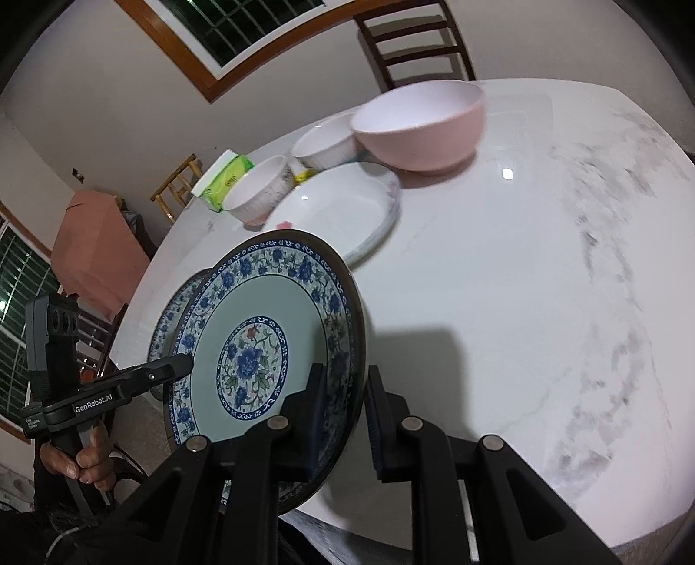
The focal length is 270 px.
| camera range to the round marble table @ (543,283) (inches) | 6.0 |
| nearer item, pixel (435,125) vs pixel (194,324) | pixel (435,125) |
| 3D dist pixel (435,125) to pixel (194,324) (inches) | 10.5 |
| pixel (537,342) distance from the round marble table @ (543,283) (inches) | 1.8 |
| pixel (535,204)–pixel (148,247) distance (inches) | 118.4 |
| pixel (535,204) camera range (inches) | 7.2 |
| pixel (537,342) depth estimate (inches) | 5.4 |
| farther item, pixel (213,112) vs pixel (501,430) | pixel (213,112) |
